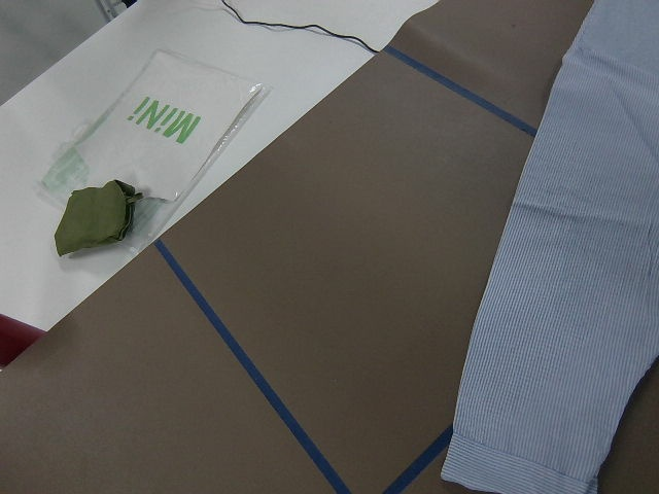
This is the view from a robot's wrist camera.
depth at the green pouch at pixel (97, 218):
73.4 cm.
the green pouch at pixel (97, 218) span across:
12.2 cm.
